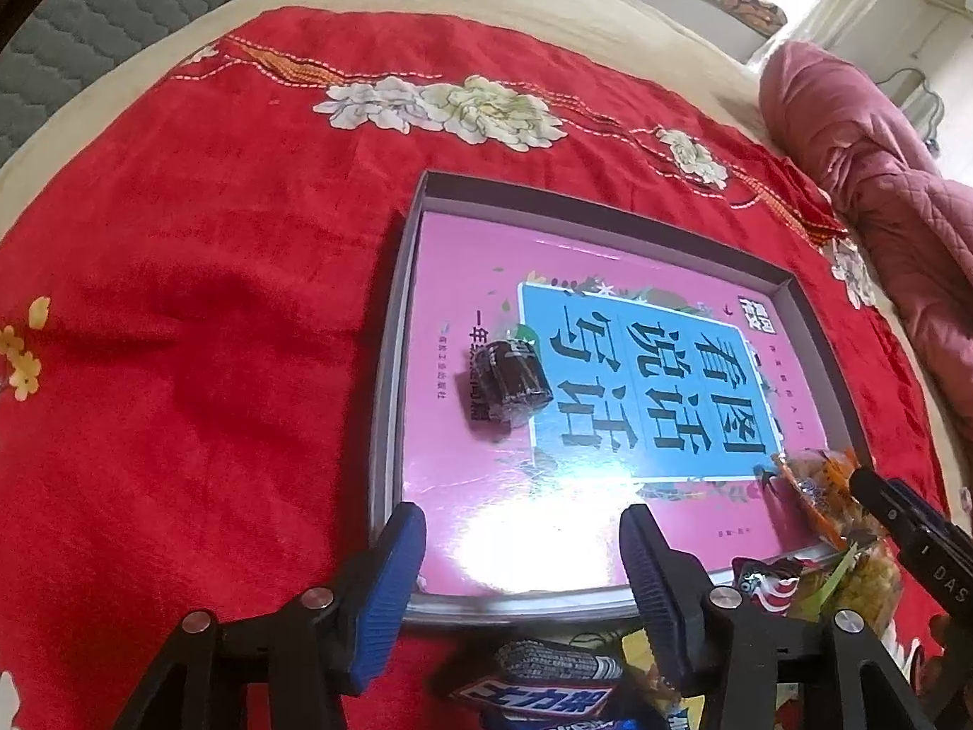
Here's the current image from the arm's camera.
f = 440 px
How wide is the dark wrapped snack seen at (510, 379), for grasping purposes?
2.7 centimetres
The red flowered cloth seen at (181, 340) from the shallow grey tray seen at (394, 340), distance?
10.7 centimetres
